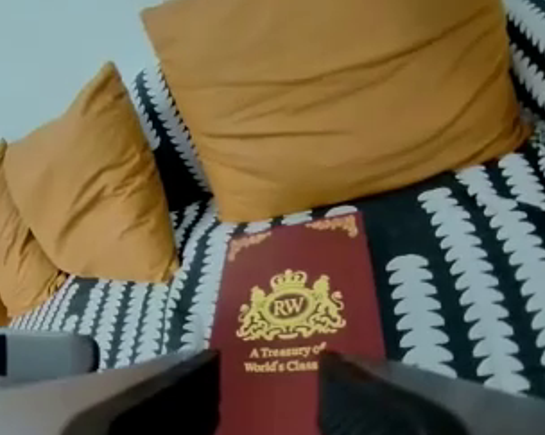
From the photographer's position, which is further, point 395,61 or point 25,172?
point 25,172

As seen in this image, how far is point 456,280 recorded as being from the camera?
239mm

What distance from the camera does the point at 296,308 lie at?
24.6cm

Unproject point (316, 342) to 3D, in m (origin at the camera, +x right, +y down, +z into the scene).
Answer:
(0.038, 0.108, 0.218)

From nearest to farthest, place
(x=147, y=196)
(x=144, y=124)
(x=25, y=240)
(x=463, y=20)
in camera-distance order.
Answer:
1. (x=463, y=20)
2. (x=147, y=196)
3. (x=144, y=124)
4. (x=25, y=240)

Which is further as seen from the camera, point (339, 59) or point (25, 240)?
point (25, 240)

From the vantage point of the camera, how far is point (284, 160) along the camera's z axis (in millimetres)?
362

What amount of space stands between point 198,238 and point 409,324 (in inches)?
13.67

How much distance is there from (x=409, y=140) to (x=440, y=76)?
0.09 m

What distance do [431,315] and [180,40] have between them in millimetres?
451

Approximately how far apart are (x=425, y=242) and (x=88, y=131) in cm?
47.6

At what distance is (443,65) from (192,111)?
1.135 feet

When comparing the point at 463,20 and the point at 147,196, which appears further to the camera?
the point at 147,196

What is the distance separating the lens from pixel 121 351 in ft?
1.25

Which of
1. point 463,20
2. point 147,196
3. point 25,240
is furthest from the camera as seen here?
point 25,240

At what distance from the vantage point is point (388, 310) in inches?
9.98

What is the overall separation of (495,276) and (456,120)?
198mm

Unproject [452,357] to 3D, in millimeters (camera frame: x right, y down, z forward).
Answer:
(160, 124, 199)

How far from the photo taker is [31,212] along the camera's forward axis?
471mm

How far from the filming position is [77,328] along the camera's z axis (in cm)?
45.1

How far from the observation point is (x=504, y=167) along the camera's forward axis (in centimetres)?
29.2

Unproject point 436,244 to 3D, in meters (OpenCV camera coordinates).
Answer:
(0.183, 0.030, 0.274)

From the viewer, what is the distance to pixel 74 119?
13.38 inches
